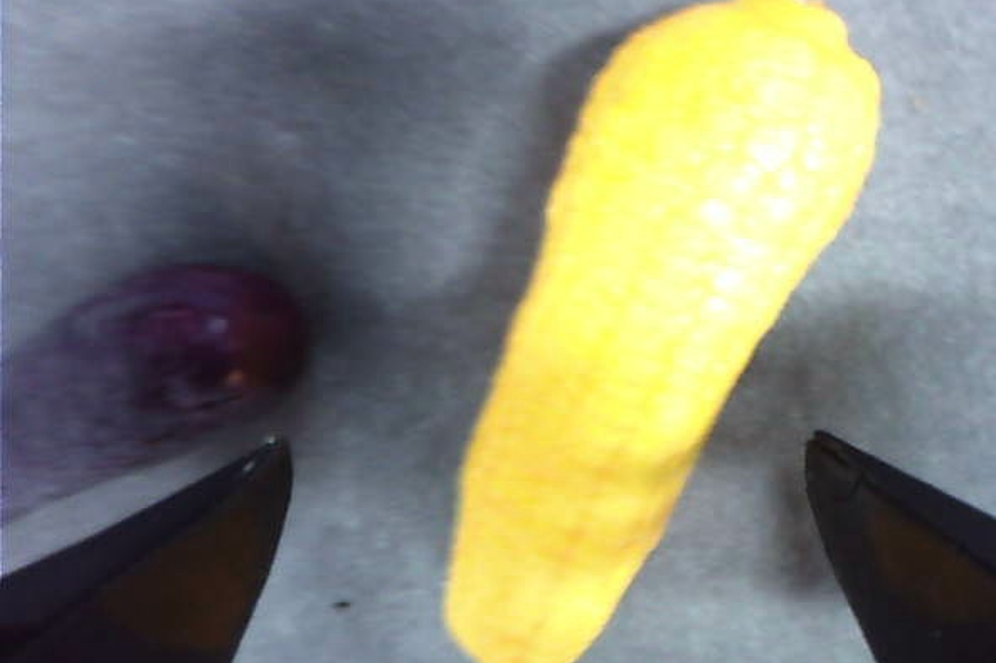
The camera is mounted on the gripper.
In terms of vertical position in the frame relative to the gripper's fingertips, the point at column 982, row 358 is further up.
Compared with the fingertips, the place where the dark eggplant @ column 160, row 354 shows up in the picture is higher.
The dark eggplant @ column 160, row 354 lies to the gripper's left.
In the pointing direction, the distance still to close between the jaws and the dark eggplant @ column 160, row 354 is 0.025 metres.
